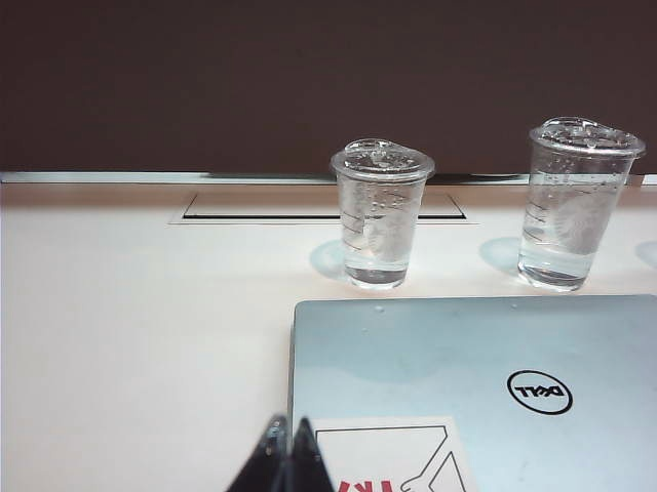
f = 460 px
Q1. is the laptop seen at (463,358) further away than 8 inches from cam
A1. yes

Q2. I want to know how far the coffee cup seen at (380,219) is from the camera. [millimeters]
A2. 422 millimeters

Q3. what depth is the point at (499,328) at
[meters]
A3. 0.373 meters

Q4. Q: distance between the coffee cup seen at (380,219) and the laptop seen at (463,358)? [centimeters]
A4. 14.4 centimeters

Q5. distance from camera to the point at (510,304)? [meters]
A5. 0.403 meters

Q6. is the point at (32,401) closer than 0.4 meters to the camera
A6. yes

